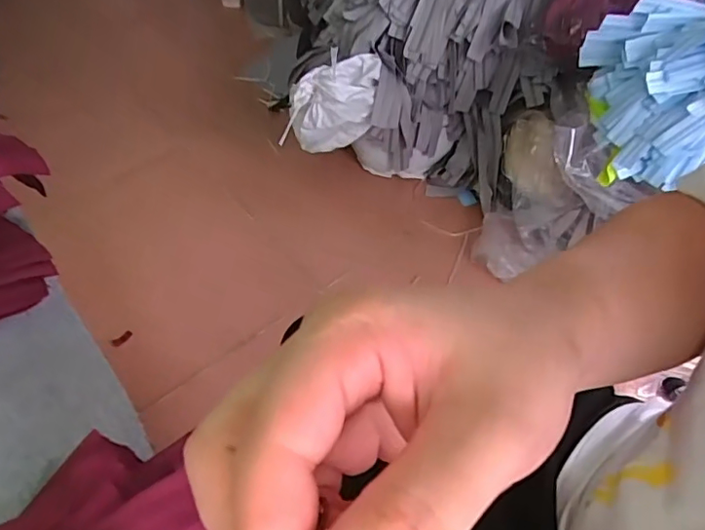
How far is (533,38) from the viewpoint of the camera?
106.3cm

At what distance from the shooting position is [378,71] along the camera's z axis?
1090 mm

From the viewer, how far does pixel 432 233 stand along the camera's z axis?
3.972 feet

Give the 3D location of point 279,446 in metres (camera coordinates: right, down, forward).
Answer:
(-0.018, 0.045, 0.133)

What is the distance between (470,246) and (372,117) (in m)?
0.355

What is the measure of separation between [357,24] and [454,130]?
307 mm

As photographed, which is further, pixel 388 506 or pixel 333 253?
pixel 333 253

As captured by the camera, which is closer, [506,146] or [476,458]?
[476,458]

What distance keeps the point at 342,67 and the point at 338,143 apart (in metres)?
0.156

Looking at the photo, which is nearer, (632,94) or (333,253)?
(632,94)

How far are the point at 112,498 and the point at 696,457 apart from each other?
11.49 inches

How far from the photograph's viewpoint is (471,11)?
1.079m

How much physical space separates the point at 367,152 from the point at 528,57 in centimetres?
39.0

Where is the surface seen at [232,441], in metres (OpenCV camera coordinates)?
(-0.034, 0.050, 0.153)

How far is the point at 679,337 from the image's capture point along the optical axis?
0.964ft

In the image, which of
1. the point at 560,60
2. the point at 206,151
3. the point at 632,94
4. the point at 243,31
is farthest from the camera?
the point at 243,31

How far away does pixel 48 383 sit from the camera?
0.976 ft

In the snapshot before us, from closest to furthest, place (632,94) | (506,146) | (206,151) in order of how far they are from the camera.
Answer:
(632,94) → (506,146) → (206,151)

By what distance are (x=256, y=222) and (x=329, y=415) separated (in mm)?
1156

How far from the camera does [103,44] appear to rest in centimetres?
161.2

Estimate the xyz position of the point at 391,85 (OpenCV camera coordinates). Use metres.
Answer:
(0.081, -0.368, 1.107)

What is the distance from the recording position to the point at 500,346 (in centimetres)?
15.5

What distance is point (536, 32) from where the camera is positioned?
1056mm
